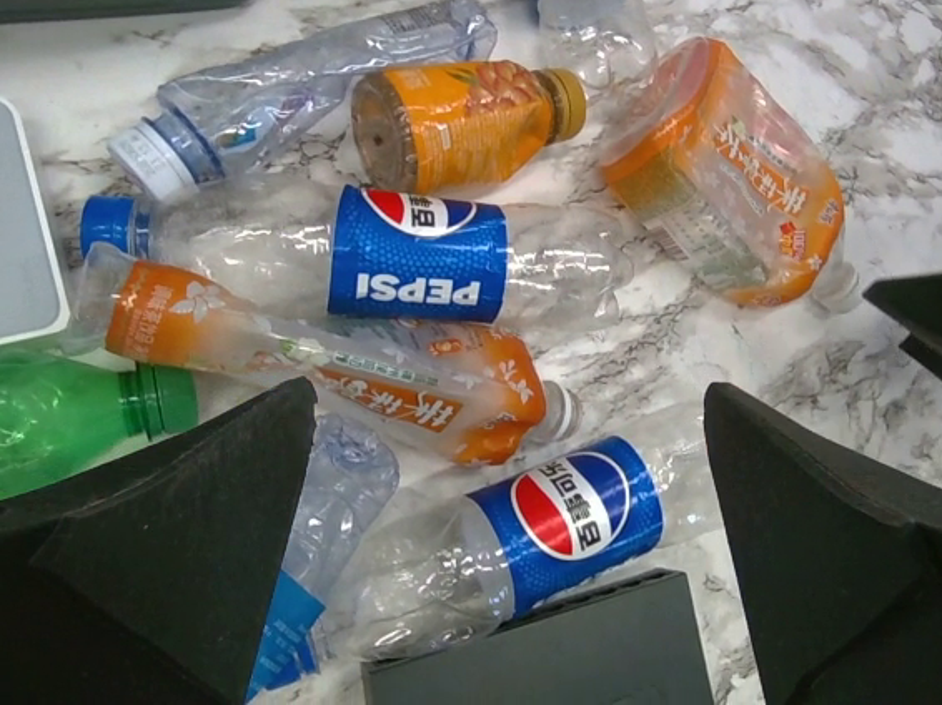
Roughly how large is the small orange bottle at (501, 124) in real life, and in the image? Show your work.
True span ≈ 12.3 cm
Edges: (354, 133), (585, 119)
Apparent span = sqrt((585 - 354)^2 + (133 - 119)^2) = 231 px
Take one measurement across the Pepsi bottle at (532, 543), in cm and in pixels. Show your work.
True span ≈ 5.0 cm
Edges: (507, 481), (554, 595)
Apparent span = sqrt((554 - 507)^2 + (595 - 481)^2) = 123 px
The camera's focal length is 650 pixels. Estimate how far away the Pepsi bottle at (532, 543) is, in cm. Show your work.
Depth = focal length * true span / apparent span = 650 * 5.0 / 123 = 26.4 cm
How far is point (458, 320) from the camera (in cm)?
30.1
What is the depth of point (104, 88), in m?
0.298
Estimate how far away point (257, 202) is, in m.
0.312
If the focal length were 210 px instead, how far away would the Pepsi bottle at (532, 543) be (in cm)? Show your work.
Depth = focal length * true span / apparent span = 210 * 5.0 / 123 = 8.5 cm
